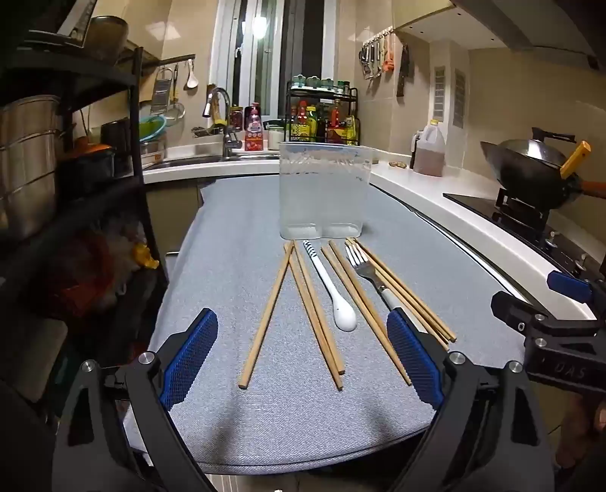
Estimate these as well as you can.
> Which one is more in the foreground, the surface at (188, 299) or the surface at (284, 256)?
the surface at (188, 299)
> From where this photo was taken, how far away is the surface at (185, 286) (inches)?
10.2 in
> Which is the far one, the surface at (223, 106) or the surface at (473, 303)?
the surface at (223, 106)
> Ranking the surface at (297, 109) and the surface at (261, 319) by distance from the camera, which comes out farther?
the surface at (297, 109)
